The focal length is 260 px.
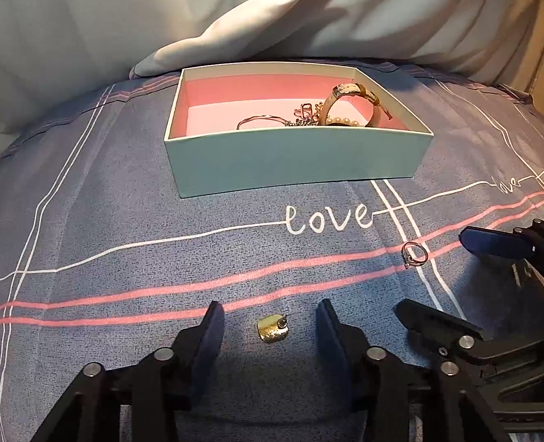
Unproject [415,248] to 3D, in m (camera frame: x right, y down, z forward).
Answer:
(0.098, 0.018, 0.154)

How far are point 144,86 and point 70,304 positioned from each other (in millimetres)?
355

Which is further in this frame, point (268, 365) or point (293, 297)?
point (293, 297)

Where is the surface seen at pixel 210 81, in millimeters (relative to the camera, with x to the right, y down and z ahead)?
(-66, -152, 241)

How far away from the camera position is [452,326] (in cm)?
8.8

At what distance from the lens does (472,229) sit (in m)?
0.144

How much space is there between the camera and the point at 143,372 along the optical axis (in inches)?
2.40

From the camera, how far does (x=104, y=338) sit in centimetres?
10.7

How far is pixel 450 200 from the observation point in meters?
0.180

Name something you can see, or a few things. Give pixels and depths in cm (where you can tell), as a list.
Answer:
- small gold earring (271, 328): 11.3 cm
- watch (353, 96)
- bed sheet (106, 218): 16.3 cm
- ring (415, 252)
- pillow (230, 32): 25.1 cm
- teal box (292, 160): 16.7 cm

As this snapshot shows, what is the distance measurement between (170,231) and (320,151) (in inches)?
4.37

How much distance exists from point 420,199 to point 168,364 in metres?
0.202

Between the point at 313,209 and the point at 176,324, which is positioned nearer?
the point at 176,324

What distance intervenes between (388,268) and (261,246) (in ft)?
0.258

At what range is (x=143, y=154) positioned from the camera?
212mm

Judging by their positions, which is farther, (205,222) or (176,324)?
(205,222)

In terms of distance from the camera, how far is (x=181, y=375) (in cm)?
6.6

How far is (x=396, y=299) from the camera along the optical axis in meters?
0.130
